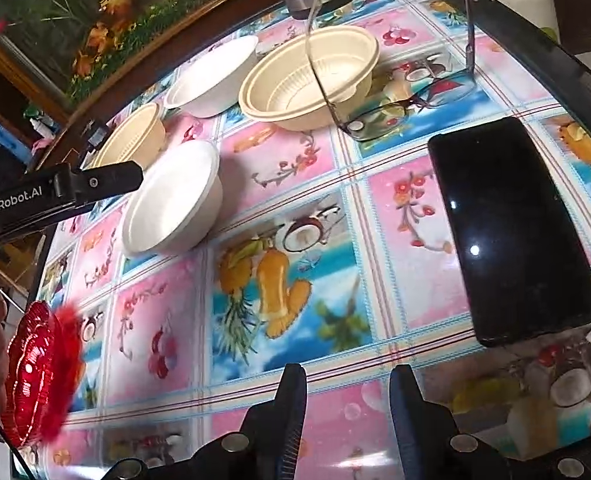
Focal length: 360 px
(1) Which is the more faraway one, pixel (95, 294) or pixel (443, 185)?
Solution: pixel (95, 294)
(2) Less than 20in between the lens and pixel (458, 151)?
Solution: yes
(3) depth from camera for pixel (75, 257)
Use inches. Round it.
Solution: approximately 19in
(4) Checking: how far is pixel (366, 357) from my camera right now in inches? Round it.
Solution: approximately 8in
(5) does pixel (314, 356) sit closer to the lens than pixel (259, 308) does
Solution: yes
(6) How far is pixel (95, 294) located from pixel (75, 257) in inches? Round it.
Solution: approximately 5in
